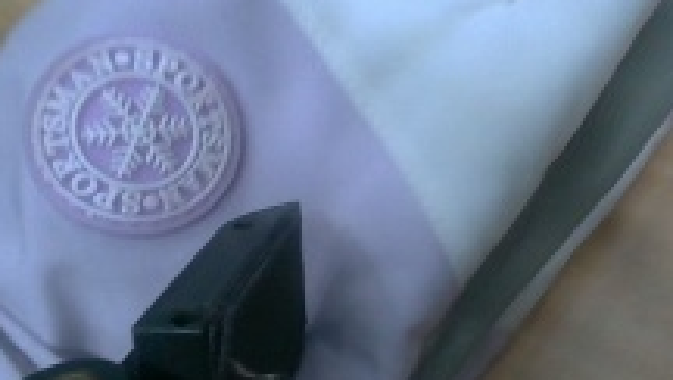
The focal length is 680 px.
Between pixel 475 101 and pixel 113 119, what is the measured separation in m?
0.047

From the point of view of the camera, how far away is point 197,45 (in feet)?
0.311

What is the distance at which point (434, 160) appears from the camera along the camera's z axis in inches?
3.53

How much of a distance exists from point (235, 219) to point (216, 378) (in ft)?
0.087

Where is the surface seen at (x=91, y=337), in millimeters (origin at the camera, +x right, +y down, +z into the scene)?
(-29, 18, 87)

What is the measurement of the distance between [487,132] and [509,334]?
6.6 cm

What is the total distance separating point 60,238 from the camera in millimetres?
90

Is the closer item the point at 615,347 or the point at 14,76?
the point at 14,76

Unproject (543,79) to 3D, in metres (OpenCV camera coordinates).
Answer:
(0.029, -0.015, 0.091)

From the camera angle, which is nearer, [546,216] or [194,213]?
[194,213]

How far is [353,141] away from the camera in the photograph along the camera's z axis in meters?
0.092

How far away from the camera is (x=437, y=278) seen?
0.285 feet

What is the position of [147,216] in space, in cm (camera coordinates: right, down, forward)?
(-2.3, 0.3, 9.0)

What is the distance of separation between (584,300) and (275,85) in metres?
0.088

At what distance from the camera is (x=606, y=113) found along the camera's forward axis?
5.91 inches

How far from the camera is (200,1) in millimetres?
96

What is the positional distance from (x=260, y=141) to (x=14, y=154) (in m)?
0.032

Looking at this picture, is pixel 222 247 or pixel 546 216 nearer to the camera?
pixel 222 247

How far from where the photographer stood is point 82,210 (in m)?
0.090

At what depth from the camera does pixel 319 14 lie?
9.7 centimetres
